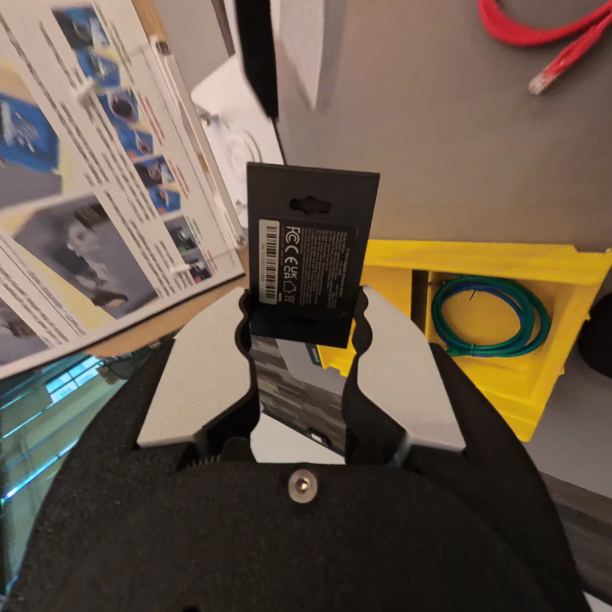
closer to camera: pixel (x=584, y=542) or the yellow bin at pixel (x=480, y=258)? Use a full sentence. From the camera's viewpoint, the closer of pixel (x=584, y=542) and the yellow bin at pixel (x=480, y=258) is the yellow bin at pixel (x=480, y=258).
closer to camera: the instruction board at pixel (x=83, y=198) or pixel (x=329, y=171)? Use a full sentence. From the camera's viewpoint, the closer of the instruction board at pixel (x=83, y=198) and pixel (x=329, y=171) is pixel (x=329, y=171).
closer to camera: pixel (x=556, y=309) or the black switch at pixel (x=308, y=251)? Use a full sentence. From the camera's viewpoint, the closer of pixel (x=556, y=309) and the black switch at pixel (x=308, y=251) is the black switch at pixel (x=308, y=251).
